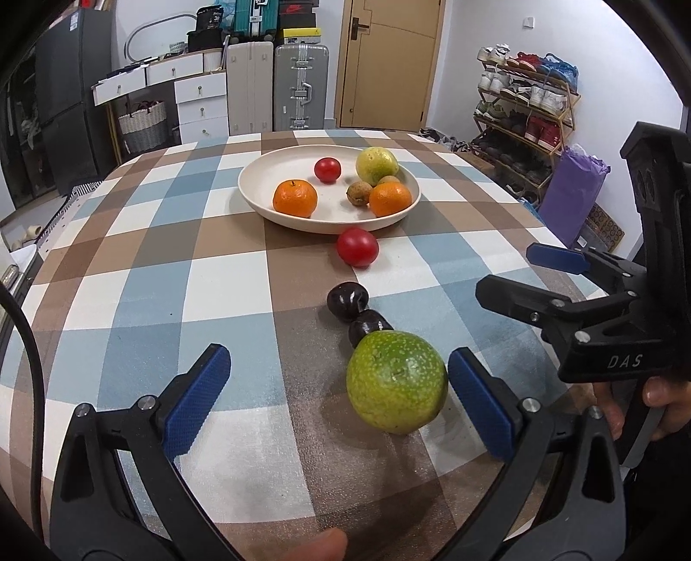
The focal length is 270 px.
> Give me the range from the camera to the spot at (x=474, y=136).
78.9 inches.
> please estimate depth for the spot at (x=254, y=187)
11.1 inches.
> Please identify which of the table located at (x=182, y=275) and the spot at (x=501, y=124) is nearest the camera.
The table located at (x=182, y=275).
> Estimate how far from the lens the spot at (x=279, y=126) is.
65.9 inches.
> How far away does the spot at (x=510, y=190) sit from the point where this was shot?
55.4 inches.
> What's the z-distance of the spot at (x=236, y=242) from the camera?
9.0 inches.
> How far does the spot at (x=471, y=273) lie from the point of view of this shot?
8.7 inches.
